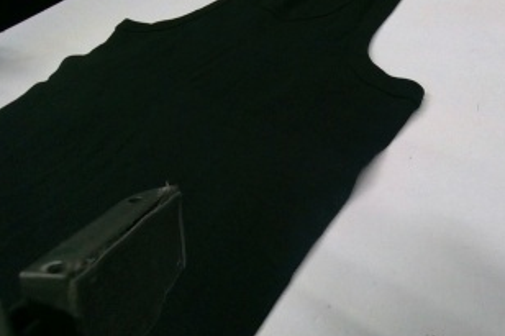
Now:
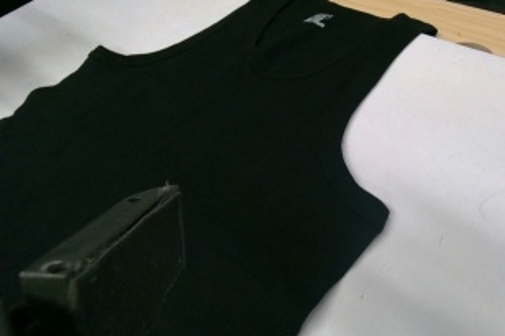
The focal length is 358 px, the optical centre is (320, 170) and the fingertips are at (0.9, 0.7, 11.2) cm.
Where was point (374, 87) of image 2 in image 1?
[392, 13]
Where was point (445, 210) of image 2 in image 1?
[477, 85]
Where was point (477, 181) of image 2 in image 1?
[504, 61]
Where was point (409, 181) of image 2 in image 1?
[438, 70]
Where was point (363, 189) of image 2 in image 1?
[396, 78]
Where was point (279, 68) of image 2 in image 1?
[299, 12]
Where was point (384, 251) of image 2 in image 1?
[424, 122]
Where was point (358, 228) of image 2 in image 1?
[397, 105]
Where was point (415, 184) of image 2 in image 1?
[445, 71]
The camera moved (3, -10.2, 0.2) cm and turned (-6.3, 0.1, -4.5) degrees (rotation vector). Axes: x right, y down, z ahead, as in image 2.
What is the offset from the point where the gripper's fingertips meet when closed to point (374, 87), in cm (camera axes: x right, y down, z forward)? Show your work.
Match in image 1: (392, 13)
Lens distortion: small
Corrected for the turn = (392, 13) rotated by (6.3, -0.1, 4.5) degrees = (410, -30)
Parallax in y = -30 - 87 = -117 px
Pixels from centre = -30 - 170 = -200 px
Depth = (focal length * move down - pixels from centre * move ahead) / parallax = (358 * (-10.2) - (-200) * 0.2) / (-117) = (-3651.6 - (-40)) / (-117) = -3611.6 / (-117) = 30.9 cm
Right of the camera = (x - centre x) * depth / focal length = (374 - 320) * 30.9 / 358 = 4.7 cm
Down from the camera = (y - centre y) * depth / focal length = (87 - 170) * 30.9 / 358 = -7.2 cm
Offset = (right, down, depth) - fingertips = (4.7, -7.2, 30.9) - (0.9, 0.7, 11.2) = (3.8, -7.9, 19.7) cm
Is that point where the fingertips would close? no
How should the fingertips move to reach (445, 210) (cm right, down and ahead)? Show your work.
Match in image 1: (477, 85)
Lens distortion: small
Corrected for the turn = (477, 85) rotated by (6.3, -0.1, 4.5) degrees = (489, 55)
Parallax in y = 55 - 210 = -155 px
Pixels from centre = 55 - 170 = -115 px
Depth = (focal length * move down - pixels from centre * move ahead) / parallax = (358 * (-10.2) - (-115) * 0.2) / (-155) = (-3651.6 - (-23)) / (-155) = -3628.6 / (-155) = 23.4 cm
Right of the camera = (x - centre x) * depth / focal length = (445 - 320) * 23.4 / 358 = 8.2 cm
Down from the camera = (y - centre y) * depth / focal length = (210 - 170) * 23.4 / 358 = 2.6 cm
Offset = (right, down, depth) - fingertips = (8.2, 2.6, 23.4) - (0.9, 0.7, 11.2) = (7.3, 1.9, 12.2) cm
Is that point where the fingertips would close? no
